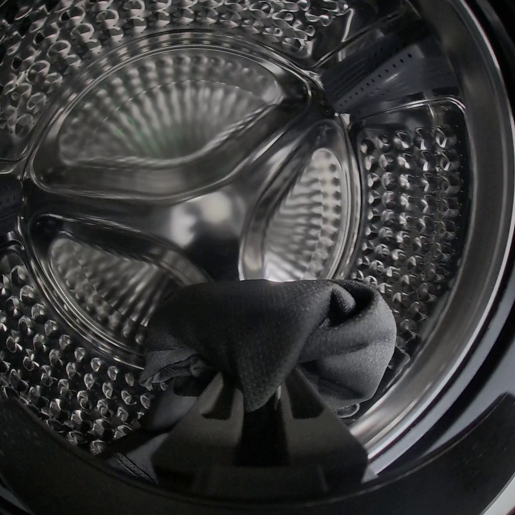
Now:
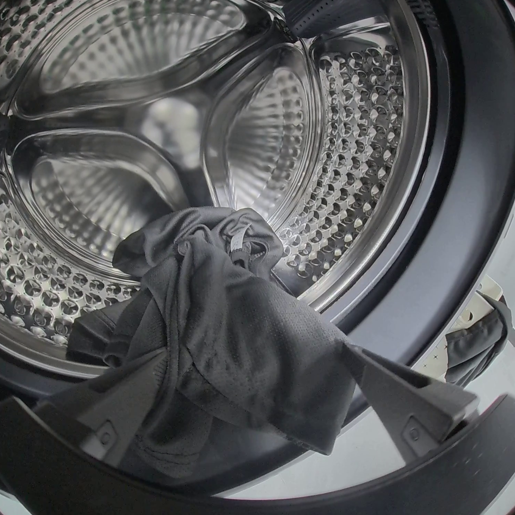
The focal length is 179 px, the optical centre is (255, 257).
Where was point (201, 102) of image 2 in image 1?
[239, 198]
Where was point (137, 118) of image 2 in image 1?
[168, 214]
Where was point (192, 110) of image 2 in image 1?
[229, 207]
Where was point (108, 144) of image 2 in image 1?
[136, 238]
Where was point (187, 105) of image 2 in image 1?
[224, 202]
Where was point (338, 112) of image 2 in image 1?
[383, 199]
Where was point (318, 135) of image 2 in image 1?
[359, 221]
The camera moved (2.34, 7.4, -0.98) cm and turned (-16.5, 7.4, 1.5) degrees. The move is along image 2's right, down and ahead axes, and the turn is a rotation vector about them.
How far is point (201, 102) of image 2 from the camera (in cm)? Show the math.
Match in image 1: (239, 198)
Lens distortion: too large to triangulate
Depth by eye ~ 17.3 cm
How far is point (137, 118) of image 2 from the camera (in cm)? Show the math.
Match in image 1: (168, 214)
Lens distortion: too large to triangulate
Depth by eye ~ 15.6 cm
